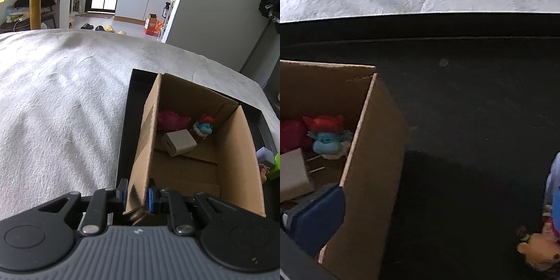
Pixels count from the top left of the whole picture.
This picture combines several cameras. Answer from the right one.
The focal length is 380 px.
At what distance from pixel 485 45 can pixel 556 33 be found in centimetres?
7.9

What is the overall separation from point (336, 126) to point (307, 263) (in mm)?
230

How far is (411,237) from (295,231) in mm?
214

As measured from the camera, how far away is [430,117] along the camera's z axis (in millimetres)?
358

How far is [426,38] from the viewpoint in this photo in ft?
1.32

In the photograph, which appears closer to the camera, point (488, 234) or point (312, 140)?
point (488, 234)

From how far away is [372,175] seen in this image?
25.2 cm

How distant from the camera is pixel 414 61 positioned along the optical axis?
0.39 metres

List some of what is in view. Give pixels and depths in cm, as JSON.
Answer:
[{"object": "tray", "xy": [514, 94], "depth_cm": 35.7}]

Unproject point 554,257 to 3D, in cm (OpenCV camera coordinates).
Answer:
(9.7, 8.9, 25.6)

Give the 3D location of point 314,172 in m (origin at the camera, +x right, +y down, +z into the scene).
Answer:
(-0.092, 0.030, 0.323)

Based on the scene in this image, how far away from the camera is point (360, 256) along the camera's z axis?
0.23 meters

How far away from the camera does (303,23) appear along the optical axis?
40.2 cm

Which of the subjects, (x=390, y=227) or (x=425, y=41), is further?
(x=425, y=41)

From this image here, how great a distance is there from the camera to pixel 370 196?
0.818ft

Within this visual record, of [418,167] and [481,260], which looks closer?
[481,260]

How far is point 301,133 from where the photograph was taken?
0.32 meters

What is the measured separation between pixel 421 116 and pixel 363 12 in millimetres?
190
